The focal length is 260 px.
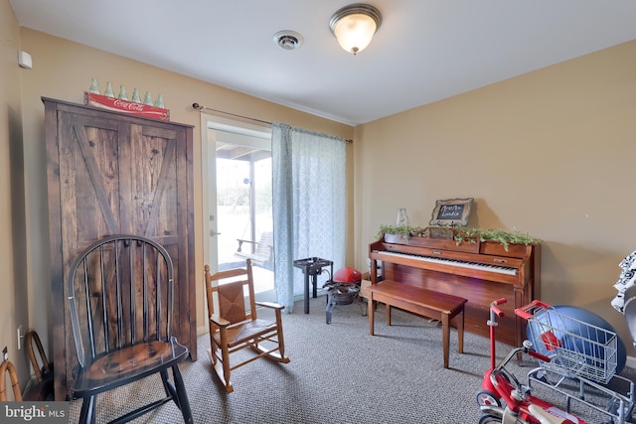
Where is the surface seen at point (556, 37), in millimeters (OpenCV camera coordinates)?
(1761, -1294, 1923)

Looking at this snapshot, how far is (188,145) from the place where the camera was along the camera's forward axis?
207 cm

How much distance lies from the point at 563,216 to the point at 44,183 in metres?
4.13

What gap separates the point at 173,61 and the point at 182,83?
24 centimetres

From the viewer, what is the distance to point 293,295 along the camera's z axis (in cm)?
328

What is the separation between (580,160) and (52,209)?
389 cm

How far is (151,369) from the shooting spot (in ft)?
4.46

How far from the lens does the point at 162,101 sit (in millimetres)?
2248

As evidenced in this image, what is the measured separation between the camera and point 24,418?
114 centimetres

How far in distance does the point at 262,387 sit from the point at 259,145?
97.4 inches

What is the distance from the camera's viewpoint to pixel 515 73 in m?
2.46

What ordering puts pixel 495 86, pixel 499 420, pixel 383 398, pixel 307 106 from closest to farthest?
pixel 499 420, pixel 383 398, pixel 495 86, pixel 307 106

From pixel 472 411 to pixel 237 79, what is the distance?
10.6 ft

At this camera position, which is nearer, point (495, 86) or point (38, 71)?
point (38, 71)

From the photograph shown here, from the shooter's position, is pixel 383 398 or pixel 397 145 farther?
pixel 397 145

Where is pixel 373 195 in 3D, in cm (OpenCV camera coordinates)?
(80, -24, 377)

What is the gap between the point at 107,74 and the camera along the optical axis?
6.81 ft

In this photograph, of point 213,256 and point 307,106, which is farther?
point 307,106

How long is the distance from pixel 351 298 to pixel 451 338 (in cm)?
103

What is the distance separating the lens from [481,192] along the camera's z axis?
9.07ft

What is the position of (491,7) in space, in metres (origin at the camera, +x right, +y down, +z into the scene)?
(1.09, -1.29, 1.63)

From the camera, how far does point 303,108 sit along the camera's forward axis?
10.9 ft

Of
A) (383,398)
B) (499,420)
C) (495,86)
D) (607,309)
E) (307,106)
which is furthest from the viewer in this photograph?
(307,106)
